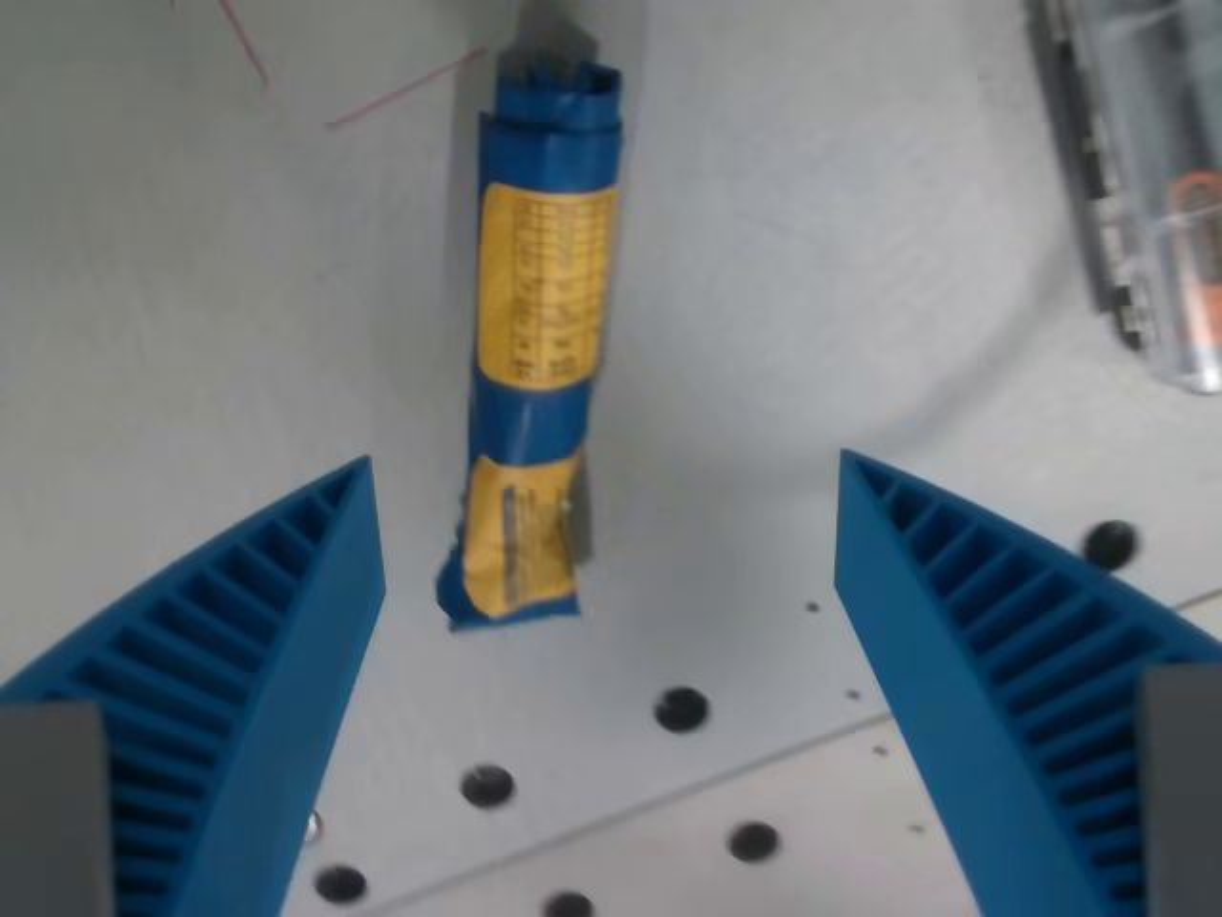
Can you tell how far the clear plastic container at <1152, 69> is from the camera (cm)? 27.7cm
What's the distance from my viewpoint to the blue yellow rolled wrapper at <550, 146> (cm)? 26.3cm
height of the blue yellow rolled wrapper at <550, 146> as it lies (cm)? 3.6cm
